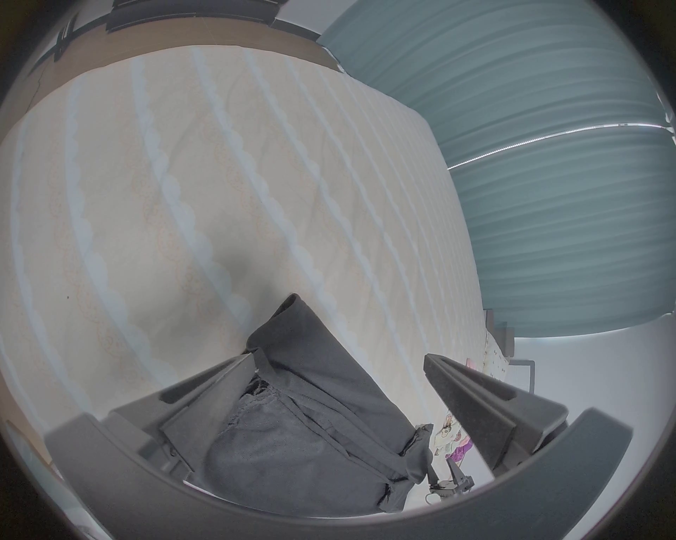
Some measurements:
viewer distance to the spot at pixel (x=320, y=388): 17 cm.
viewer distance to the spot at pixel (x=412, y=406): 31 cm.
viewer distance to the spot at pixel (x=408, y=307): 32 cm.
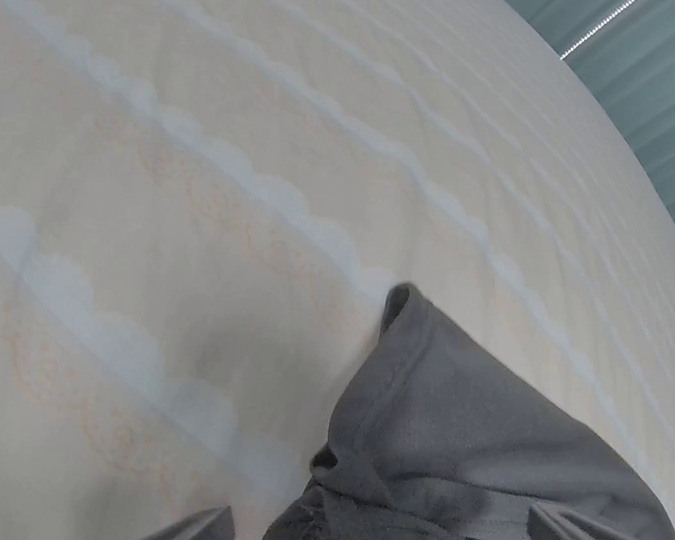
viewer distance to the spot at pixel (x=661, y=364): 27 cm.
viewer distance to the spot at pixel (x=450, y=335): 13 cm.
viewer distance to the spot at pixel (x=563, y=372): 17 cm.
